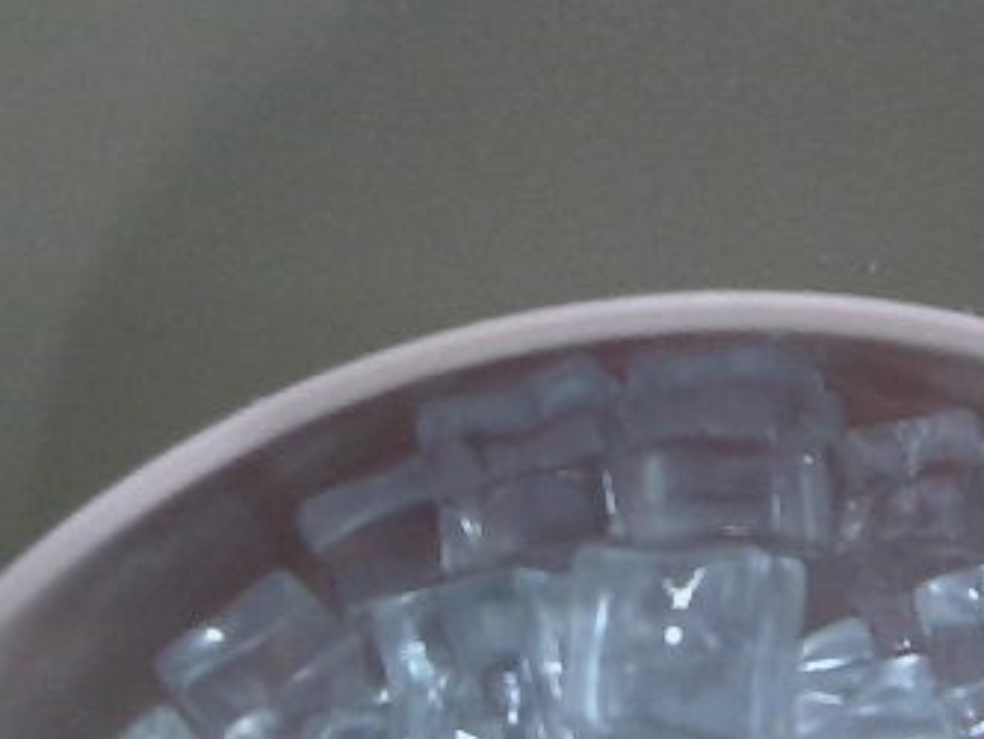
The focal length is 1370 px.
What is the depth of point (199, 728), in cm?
18.1
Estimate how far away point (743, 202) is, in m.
0.23
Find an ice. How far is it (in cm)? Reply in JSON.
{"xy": [684, 637], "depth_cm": 16.5}
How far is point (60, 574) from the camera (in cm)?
12.7
